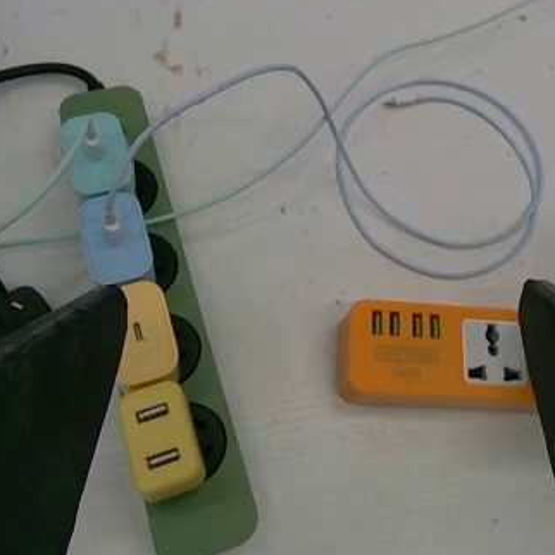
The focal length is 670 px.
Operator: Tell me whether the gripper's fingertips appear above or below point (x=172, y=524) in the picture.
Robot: above
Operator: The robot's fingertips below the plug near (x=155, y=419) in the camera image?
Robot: no
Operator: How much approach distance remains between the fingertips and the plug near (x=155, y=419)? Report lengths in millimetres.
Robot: 25 mm
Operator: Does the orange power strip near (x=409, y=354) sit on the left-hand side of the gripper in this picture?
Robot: no
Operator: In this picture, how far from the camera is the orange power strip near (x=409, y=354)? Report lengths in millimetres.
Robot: 341 mm
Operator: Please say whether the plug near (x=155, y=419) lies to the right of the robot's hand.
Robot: no
